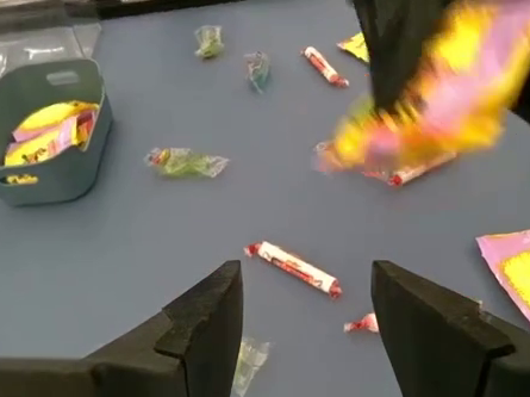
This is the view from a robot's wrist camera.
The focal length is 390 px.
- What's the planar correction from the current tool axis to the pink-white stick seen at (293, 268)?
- Right 0.5 cm, then down 7.7 cm.
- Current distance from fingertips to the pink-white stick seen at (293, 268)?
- Approximately 17.8 cm.
